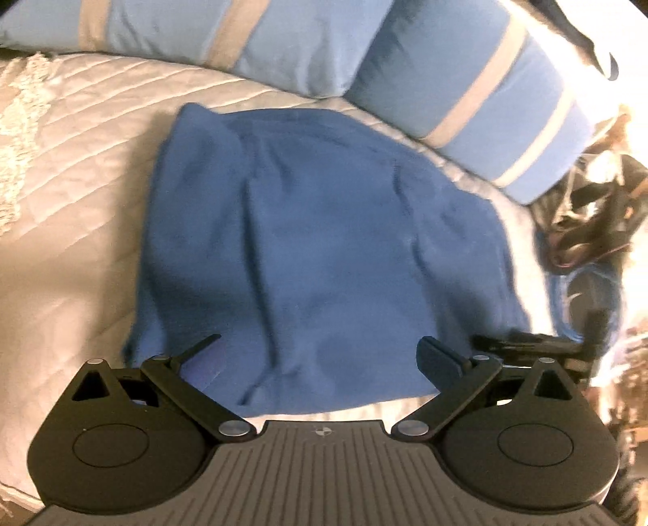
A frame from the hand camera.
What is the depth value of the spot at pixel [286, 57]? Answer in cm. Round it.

The distance from the camera to the spot at pixel [286, 57] is 33 centimetres.

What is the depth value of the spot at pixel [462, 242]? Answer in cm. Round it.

The distance from the camera to the spot at pixel [462, 242] is 37 centimetres.

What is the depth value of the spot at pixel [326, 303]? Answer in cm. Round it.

The distance from the camera to the spot at pixel [326, 303] is 25 centimetres.

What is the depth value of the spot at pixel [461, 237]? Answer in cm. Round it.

The distance from the camera to the spot at pixel [461, 237] is 37 centimetres.

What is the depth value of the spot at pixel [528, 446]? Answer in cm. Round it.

The distance from the camera to the spot at pixel [528, 446] is 5 centimetres.

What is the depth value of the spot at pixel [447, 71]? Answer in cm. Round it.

The distance from the camera to the spot at pixel [447, 71] is 37 centimetres.

